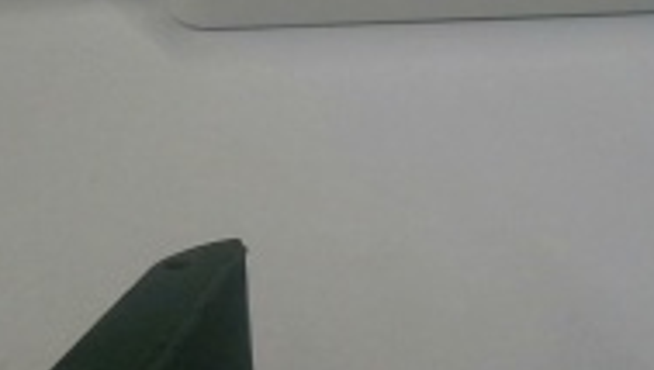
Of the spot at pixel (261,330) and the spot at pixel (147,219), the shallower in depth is the spot at pixel (261,330).
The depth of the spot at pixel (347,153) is 226 mm.
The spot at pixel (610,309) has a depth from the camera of 180 mm.
